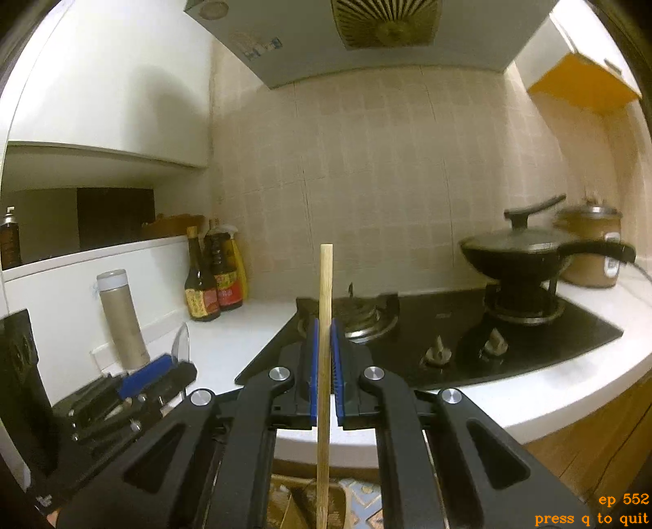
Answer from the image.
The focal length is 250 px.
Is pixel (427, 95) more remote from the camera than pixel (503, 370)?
yes
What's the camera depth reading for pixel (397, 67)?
The photo places pixel (397, 67) at a depth of 63.5cm.
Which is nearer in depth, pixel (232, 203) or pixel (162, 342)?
In the depth comparison of pixel (232, 203) and pixel (162, 342), the closer one is pixel (162, 342).
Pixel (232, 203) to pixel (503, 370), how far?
The distance of pixel (232, 203) from pixel (503, 370) is about 90.2cm.
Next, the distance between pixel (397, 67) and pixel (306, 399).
Pixel (397, 67) and pixel (306, 399) sit about 94.7cm from each other.
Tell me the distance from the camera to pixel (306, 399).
Measured from the camera, pixel (306, 399) is 7.3cm away.
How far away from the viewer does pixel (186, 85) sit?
Measured from the camera, pixel (186, 85) is 63.2cm away.
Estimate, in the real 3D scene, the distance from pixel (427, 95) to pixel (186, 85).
The segment joining pixel (427, 95) and pixel (186, 85) has a length of 84.6cm.
